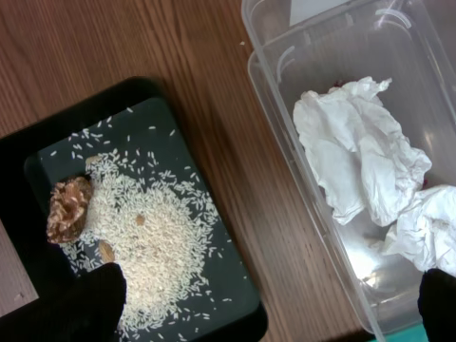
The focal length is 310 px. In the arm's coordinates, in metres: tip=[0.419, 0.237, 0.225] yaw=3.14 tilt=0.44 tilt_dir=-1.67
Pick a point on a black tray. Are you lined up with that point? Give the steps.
Black tray: at (20, 170)
Where the gripper would land: (263, 199)
Gap right in the image ≈ -0.246 m
Gap up in the image ≈ 0.029 m
Image right, in the arm's axes = (cos(yaw), sin(yaw)) = (cos(3.14), sin(3.14)) = (-1.000, 0.002)
Image up, in the arm's axes = (-sin(yaw), cos(yaw)) = (-0.002, -1.000)
Move = gap right * image right + gap up * image up = -0.246 * (-1.000, 0.002) + 0.029 * (-0.002, -1.000) = (0.246, -0.029) m
New position = tip + move = (0.419, 0.237) + (0.246, -0.029) = (0.665, 0.208) m
Length of the move = sqrt(0.246^2 + (-0.029)^2) = 0.248 m
Lined up (within 0.02 m)? 0.248 >= 0.02, so no
